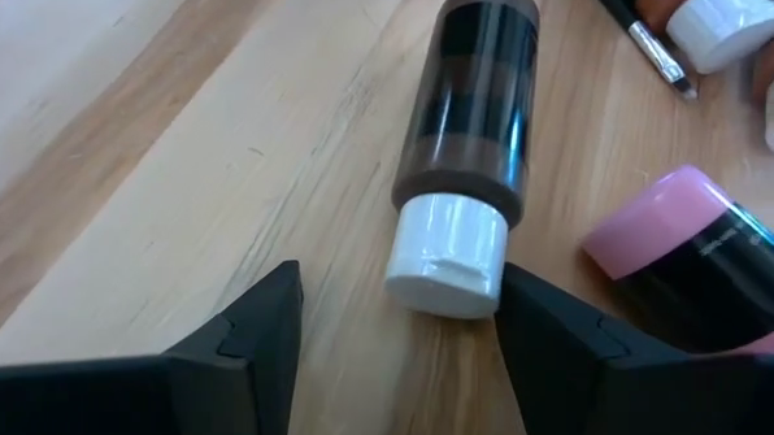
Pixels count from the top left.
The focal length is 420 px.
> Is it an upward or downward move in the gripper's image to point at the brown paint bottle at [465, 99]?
Go up to aim at the brown paint bottle at [465, 99].
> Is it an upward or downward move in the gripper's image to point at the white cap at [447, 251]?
Go up to aim at the white cap at [447, 251].
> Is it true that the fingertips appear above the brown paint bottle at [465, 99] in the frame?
No.
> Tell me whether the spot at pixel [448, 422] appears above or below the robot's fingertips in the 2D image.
The spot at pixel [448, 422] appears below the robot's fingertips in the 2D image.
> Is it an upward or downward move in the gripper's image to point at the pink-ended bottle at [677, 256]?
Go up to aim at the pink-ended bottle at [677, 256].
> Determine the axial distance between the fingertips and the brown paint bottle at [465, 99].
I'd say 1.0 centimetres.
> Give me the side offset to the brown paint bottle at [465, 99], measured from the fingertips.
That's 1.5 centimetres right.
